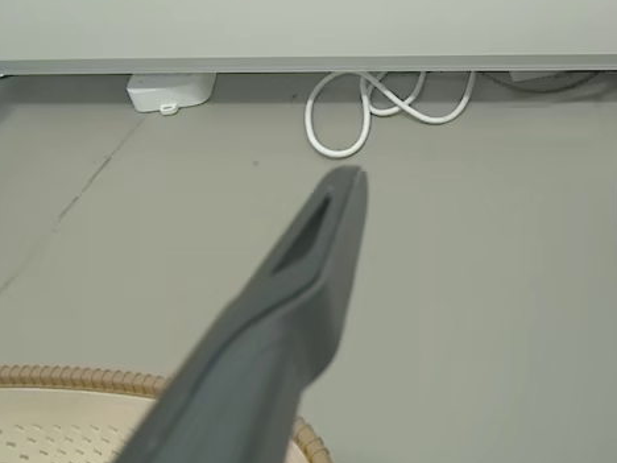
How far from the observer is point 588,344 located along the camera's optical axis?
1.641ft

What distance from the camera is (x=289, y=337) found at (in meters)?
0.08

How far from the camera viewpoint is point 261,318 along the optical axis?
0.08 m

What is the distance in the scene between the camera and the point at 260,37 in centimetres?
72.9

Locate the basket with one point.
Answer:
(33, 446)

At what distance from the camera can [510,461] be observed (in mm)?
465

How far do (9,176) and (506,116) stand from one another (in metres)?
0.57

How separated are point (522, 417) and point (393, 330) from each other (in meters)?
0.13

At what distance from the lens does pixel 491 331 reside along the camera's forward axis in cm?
53.6

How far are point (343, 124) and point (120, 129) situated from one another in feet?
0.90

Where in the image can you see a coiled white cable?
(372, 106)

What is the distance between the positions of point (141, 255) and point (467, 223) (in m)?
0.32

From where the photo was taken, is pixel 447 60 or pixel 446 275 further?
pixel 447 60

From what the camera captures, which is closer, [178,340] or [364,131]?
[178,340]

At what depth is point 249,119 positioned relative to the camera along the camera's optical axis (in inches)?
32.00

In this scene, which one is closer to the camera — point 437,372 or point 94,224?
point 437,372

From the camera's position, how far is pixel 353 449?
1.670 ft

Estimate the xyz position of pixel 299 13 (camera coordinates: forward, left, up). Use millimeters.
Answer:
(690, 12, 230)

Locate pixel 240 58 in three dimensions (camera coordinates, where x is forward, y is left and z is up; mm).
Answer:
(763, 76, 196)
